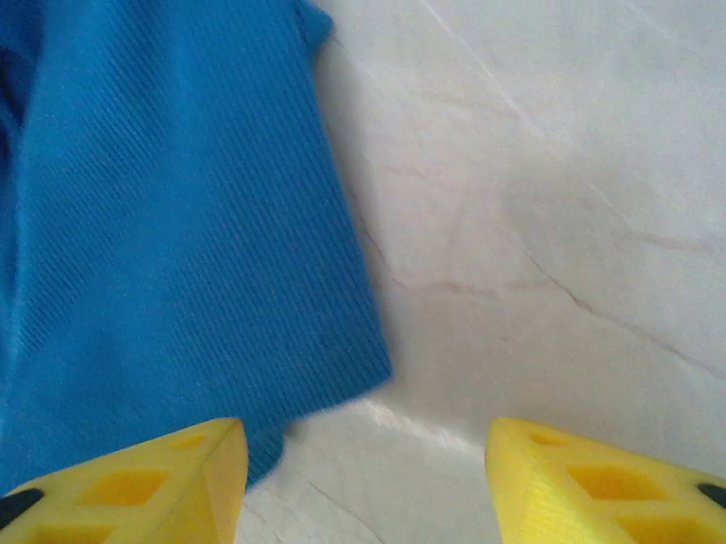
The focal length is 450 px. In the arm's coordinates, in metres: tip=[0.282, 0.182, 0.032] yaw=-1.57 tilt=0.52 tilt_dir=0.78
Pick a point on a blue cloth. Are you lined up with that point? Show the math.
Blue cloth: at (185, 286)
Going straight down, the gripper lands at: (395, 404)
Offset right in the picture ≈ -0.059 m
Offset up in the picture ≈ 0.029 m
Picture right, in the arm's axes = (cos(yaw), sin(yaw)) = (cos(-1.57), sin(-1.57)) = (0.001, -1.000)
Picture up, in the arm's axes = (-sin(yaw), cos(yaw)) = (1.000, 0.001)
Move = offset right × picture right + offset up × picture up = -0.059 × (0.001, -1.000) + 0.029 × (1.000, 0.001) = (0.029, 0.059) m
New position = tip + move = (0.282, 0.182) + (0.029, 0.059) = (0.311, 0.241) m
Length of the move = √(0.029² + 0.059²) = 0.066 m
Lined up (within 0.02 m)? 0.066 ≥ 0.02, so no
